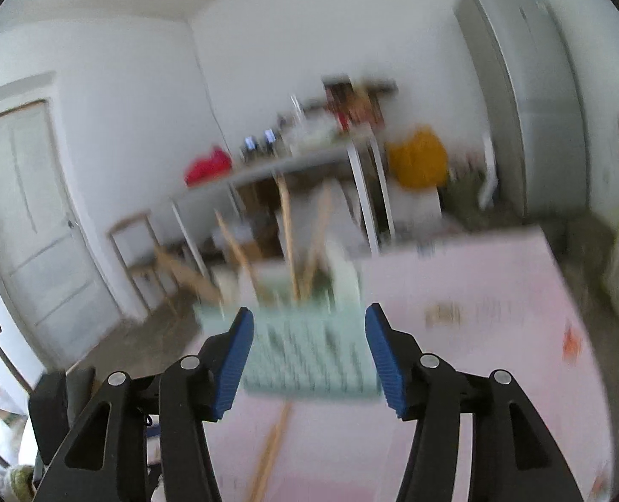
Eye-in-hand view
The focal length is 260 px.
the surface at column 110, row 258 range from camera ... 144.7 centimeters
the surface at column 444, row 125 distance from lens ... 167.1 centimeters
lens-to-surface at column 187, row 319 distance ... 147.9 centimeters
